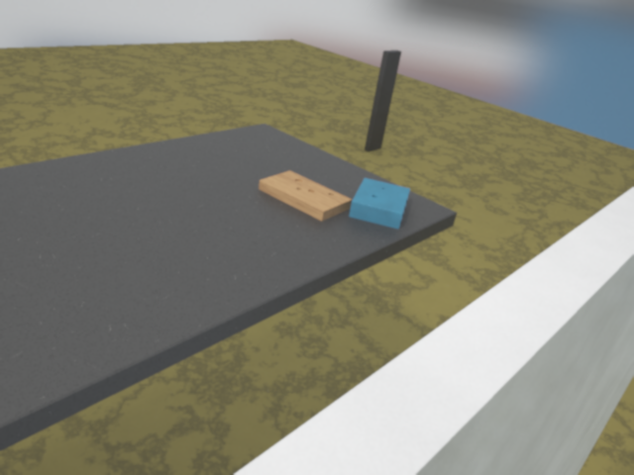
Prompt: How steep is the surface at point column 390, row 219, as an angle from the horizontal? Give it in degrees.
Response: approximately 90°

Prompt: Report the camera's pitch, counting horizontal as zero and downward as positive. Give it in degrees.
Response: approximately 29°

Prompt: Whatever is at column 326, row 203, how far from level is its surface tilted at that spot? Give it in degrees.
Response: approximately 1°

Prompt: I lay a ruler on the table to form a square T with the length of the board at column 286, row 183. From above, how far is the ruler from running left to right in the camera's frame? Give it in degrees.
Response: approximately 55°

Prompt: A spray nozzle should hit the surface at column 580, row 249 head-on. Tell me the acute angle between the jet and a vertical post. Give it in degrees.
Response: approximately 0°

